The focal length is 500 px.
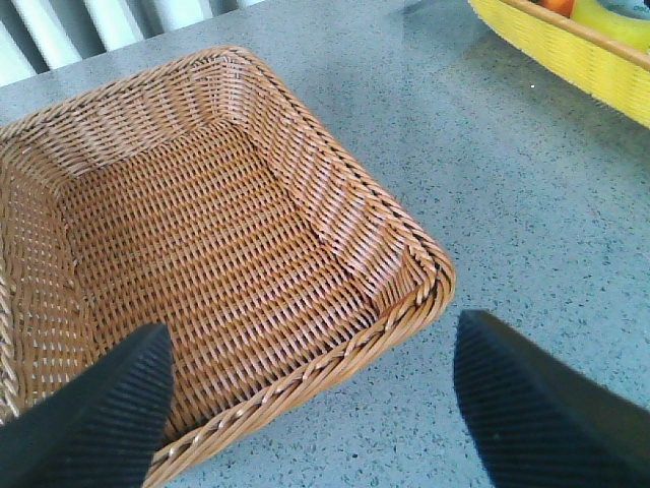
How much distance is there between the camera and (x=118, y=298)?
13.86 inches

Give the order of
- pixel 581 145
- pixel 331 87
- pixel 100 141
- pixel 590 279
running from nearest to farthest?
pixel 590 279 → pixel 581 145 → pixel 100 141 → pixel 331 87

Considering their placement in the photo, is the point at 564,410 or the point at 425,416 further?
the point at 425,416

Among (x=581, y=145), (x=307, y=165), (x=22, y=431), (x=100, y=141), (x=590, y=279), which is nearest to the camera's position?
(x=22, y=431)

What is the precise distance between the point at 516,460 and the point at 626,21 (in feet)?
1.609

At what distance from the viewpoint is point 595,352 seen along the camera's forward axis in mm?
300

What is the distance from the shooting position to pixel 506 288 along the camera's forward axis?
1.101ft

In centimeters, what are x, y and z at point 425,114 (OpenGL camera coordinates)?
(9.4, 10.1, -47.3)

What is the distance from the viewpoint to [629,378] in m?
0.288

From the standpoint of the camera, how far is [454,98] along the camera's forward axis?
484 mm

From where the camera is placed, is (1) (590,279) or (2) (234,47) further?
(2) (234,47)

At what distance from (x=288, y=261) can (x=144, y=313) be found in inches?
4.08

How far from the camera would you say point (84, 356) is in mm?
316

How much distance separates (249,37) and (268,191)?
298 millimetres

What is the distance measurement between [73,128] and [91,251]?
123mm

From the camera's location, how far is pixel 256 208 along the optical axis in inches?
15.55

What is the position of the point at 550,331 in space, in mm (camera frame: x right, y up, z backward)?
(140, -69, -312)

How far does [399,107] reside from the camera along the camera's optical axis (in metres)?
0.485

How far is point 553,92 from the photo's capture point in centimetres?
46.7

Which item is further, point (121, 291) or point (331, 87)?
point (331, 87)

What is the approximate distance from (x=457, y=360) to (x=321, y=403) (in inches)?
8.11

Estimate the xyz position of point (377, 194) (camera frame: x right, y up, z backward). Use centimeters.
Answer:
(3.3, 1.7, -32.0)

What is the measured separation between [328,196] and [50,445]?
11.70 inches
